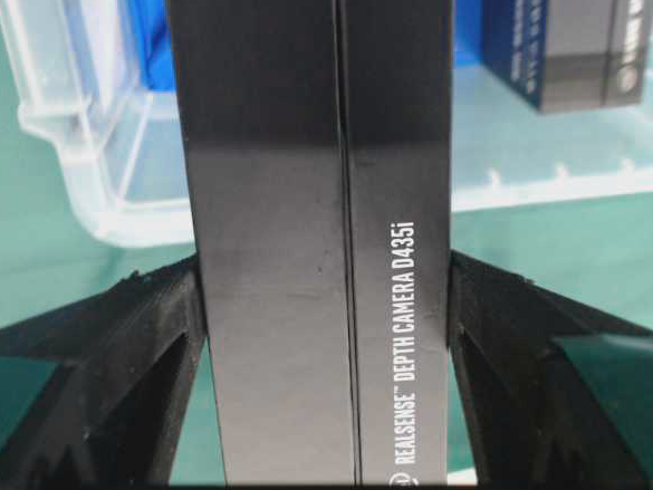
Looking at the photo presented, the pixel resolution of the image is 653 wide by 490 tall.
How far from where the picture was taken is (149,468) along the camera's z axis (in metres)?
0.126

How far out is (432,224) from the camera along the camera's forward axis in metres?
0.146

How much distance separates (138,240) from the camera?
0.942ft

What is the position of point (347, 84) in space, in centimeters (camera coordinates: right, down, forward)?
(0.4, -3.0, 13.4)

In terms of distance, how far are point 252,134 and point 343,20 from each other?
0.027 meters

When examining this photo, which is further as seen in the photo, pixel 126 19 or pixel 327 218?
pixel 126 19

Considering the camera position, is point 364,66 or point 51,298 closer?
point 364,66

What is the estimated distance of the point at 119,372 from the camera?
10.9 cm

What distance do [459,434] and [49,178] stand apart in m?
0.383

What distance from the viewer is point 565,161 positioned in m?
0.317

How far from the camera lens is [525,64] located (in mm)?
345

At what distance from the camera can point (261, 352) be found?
6.07 inches

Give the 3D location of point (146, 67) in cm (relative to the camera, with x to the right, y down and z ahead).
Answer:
(-9.6, -9.5, 38.0)

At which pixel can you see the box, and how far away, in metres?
(322, 258), 0.147 metres

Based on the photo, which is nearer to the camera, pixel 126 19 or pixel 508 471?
pixel 508 471

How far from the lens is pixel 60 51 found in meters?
0.250

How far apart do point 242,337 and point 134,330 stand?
0.041 m

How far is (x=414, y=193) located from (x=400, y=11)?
3.5 centimetres
